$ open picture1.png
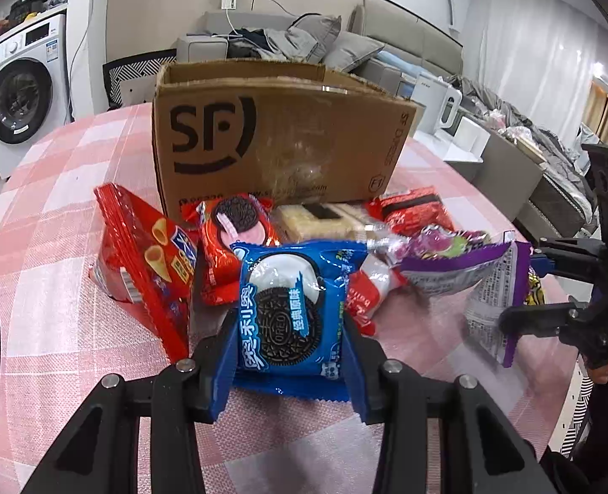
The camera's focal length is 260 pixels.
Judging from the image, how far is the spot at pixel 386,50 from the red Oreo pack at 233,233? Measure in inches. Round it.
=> 111 inches.
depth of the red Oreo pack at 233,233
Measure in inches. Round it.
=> 6 inches.
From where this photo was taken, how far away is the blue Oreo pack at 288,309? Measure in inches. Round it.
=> 4 inches.
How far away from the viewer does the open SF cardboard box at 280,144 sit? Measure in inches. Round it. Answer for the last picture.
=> 7 inches.
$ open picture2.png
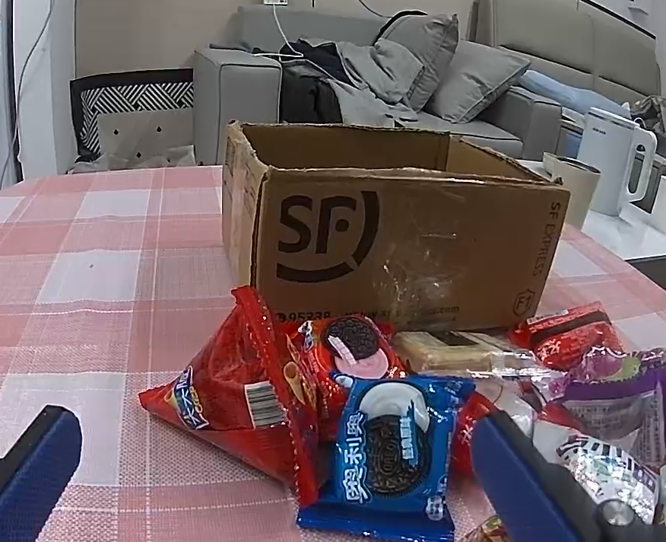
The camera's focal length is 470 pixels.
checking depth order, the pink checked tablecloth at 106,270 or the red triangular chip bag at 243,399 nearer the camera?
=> The red triangular chip bag.
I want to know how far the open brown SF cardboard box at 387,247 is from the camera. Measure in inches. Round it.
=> 10 inches.
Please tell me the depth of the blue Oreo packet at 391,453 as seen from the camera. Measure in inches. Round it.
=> 7 inches.
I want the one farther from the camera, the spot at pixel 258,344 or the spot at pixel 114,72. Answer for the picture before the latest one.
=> The spot at pixel 114,72.
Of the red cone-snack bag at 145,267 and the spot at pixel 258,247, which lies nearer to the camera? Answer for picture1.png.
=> The red cone-snack bag at 145,267.
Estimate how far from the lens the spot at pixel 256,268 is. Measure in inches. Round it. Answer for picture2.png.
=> 10 inches.
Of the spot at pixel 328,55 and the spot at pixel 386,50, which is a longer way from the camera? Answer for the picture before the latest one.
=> The spot at pixel 386,50.
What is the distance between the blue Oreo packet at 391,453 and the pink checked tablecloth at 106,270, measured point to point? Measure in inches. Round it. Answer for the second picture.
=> 10 inches.
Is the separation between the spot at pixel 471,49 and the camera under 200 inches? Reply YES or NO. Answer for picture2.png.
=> YES.
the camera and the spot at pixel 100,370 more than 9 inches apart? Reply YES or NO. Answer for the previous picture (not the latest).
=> NO.
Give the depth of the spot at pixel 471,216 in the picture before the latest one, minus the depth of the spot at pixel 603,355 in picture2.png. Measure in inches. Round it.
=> 4 inches.
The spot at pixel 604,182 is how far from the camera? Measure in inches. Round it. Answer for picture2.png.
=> 38 inches.
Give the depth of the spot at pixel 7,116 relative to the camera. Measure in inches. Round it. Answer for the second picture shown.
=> 48 inches.
